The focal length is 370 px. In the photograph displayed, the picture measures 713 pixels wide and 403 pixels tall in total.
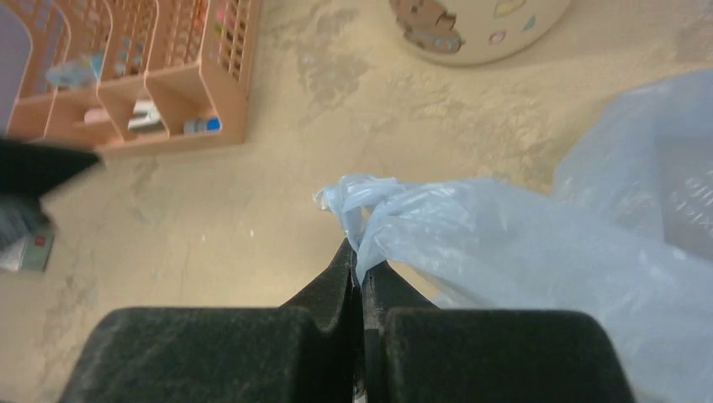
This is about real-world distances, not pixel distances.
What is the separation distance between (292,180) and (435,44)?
0.216 metres

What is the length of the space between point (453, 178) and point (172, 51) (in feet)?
1.332

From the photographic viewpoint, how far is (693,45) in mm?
332

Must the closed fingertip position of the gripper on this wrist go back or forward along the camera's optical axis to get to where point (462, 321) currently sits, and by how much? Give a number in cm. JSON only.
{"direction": "back", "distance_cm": 11.6}

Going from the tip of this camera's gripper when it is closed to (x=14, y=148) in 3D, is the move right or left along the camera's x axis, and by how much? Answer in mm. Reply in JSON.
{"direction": "left", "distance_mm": 192}

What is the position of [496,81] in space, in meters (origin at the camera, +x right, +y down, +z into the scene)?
(0.140, -0.134, 0.384)

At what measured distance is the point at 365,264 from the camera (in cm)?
11.0

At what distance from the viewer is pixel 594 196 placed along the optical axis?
0.319m

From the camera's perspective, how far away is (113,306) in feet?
1.568

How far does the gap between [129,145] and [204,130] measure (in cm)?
11.8

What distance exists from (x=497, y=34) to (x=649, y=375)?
306mm

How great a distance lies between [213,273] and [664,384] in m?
0.440

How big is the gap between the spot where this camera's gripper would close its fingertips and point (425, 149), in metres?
0.262

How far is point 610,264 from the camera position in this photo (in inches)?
10.73

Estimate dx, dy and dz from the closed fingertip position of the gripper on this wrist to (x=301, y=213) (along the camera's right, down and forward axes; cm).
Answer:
(-7.0, -0.8, 27.0)

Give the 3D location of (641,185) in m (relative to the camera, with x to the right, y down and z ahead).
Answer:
(0.239, -0.019, 0.309)

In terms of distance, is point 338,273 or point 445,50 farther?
point 445,50

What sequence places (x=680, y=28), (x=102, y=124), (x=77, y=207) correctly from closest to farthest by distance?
1. (x=680, y=28)
2. (x=102, y=124)
3. (x=77, y=207)

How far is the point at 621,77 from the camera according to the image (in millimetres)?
345

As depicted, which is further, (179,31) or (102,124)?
(179,31)

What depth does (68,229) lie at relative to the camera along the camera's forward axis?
541mm

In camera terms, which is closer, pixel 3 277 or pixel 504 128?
pixel 504 128

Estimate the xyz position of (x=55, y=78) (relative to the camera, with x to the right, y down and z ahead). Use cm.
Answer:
(-40.5, -17.0, 47.4)

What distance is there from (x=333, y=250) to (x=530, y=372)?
36.9cm

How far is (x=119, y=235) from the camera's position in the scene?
1.651ft

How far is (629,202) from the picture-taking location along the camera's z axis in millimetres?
308

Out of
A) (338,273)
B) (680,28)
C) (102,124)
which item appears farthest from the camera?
(102,124)
